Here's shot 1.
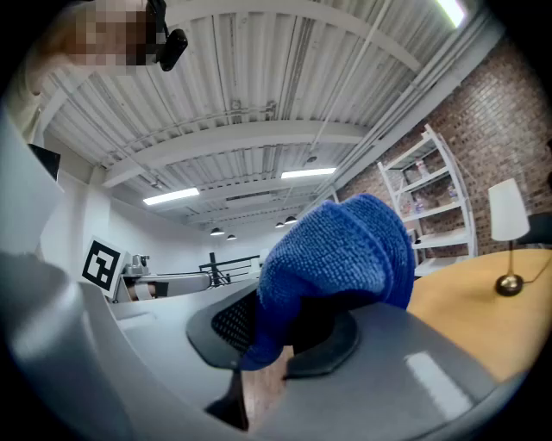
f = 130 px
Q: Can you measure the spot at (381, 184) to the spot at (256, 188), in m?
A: 3.01 m.
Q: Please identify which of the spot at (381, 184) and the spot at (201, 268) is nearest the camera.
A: The spot at (381, 184).
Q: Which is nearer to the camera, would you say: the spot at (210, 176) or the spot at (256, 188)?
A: The spot at (210, 176).
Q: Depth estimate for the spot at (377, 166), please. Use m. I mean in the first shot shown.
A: 2.29 m.
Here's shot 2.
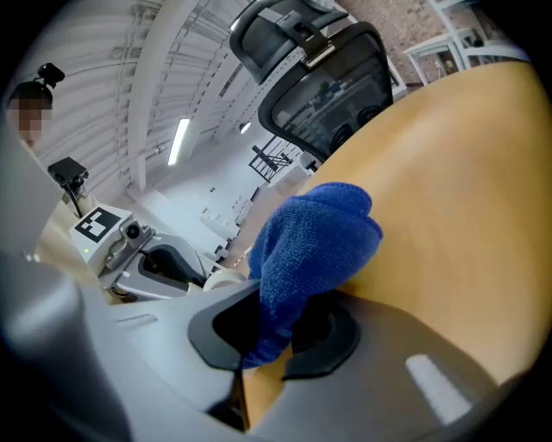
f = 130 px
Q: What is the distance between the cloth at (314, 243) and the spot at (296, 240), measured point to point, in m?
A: 0.01 m.
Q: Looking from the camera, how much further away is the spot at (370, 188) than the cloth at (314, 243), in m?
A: 0.06 m.
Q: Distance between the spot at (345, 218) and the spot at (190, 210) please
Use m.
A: 3.66 m.
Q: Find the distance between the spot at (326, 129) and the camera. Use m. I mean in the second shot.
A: 0.42 m.
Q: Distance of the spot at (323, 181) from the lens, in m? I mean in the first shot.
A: 3.66 m.
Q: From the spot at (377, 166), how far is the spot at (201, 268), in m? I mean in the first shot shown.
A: 4.94 m.
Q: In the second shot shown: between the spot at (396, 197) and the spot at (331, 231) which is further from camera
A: The spot at (396, 197).
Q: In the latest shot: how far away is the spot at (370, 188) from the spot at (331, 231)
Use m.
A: 0.11 m.
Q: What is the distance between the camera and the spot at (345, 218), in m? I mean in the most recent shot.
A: 0.07 m.
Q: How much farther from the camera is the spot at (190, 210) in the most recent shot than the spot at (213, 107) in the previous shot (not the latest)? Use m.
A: 1.69 m.
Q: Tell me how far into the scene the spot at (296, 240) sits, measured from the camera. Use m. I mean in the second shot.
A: 0.08 m.
